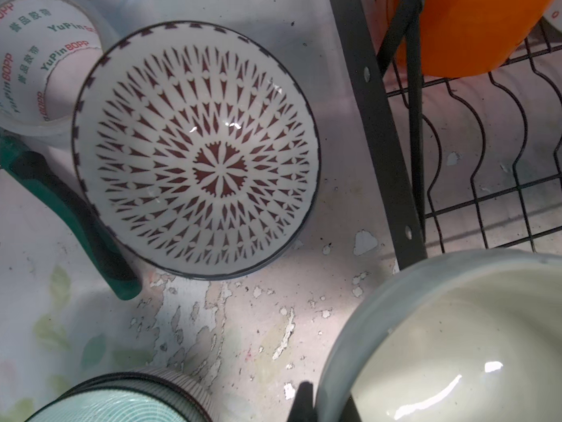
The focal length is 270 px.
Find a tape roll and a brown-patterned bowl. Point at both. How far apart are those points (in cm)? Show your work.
Tape roll: pixel (35, 23), depth ~ 18.8 cm
Brown-patterned bowl: pixel (196, 147), depth ~ 17.2 cm
Gap in the image plane ~ 14.5 cm
Depth gap = 18.8 - 17.2 = 1.6 cm
Distance = sqrt(gap in the image plane**2 + depth gap**2) = sqrt(14.5**2 + 1.6**2) = 14.6 cm
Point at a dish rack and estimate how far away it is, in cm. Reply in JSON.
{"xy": [560, 154], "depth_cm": 22.6}
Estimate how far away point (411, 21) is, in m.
0.12
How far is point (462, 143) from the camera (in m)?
0.23
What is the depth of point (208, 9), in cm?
22.3
